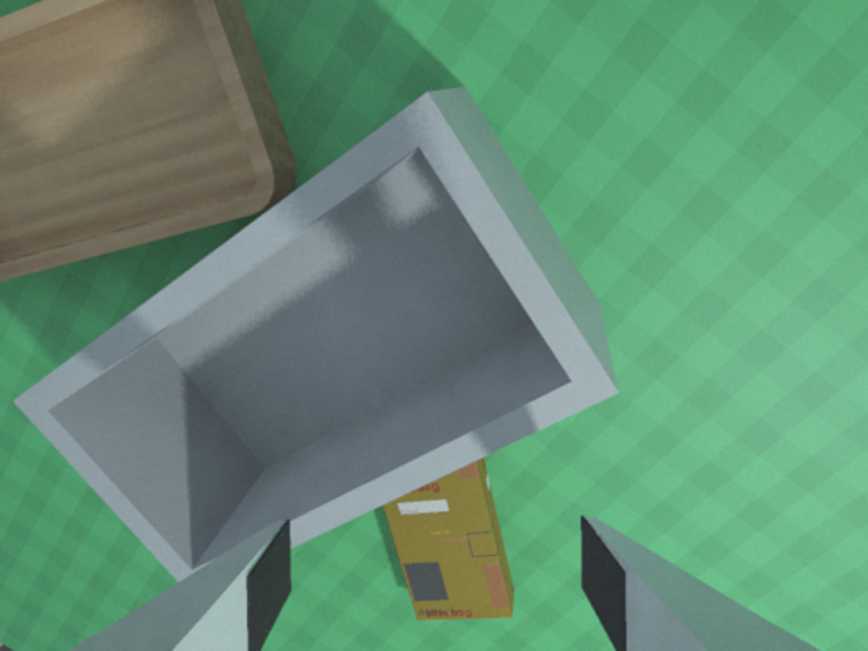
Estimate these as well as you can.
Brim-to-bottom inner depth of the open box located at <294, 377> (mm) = 58
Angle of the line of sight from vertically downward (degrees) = 24
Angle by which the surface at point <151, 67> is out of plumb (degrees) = 90
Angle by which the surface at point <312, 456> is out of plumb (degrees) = 0
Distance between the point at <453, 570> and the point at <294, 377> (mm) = 101
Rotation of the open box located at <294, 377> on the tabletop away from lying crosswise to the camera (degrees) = 35
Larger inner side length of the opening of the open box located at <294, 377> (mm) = 143
